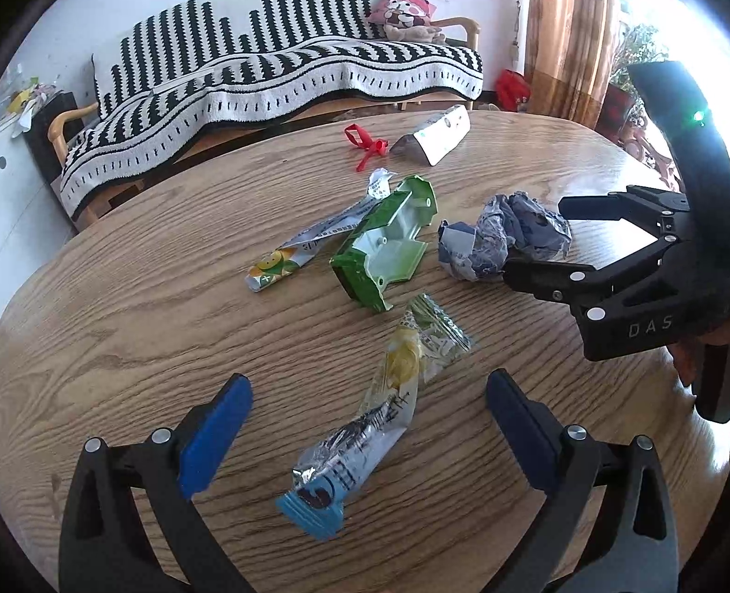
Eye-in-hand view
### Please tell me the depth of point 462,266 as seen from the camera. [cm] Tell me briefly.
13.5 centimeters, roughly.

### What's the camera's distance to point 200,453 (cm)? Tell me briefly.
6.5 centimeters from the camera.

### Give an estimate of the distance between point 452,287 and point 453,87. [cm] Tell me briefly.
Looks like 111.3 centimeters.

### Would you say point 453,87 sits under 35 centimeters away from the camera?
no

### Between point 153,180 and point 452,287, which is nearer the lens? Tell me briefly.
Should be point 452,287.

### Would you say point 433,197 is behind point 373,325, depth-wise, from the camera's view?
yes

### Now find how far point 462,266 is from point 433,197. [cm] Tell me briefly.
5.0 centimeters

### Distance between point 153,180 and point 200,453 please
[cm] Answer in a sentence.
It comes to 159.3 centimeters.

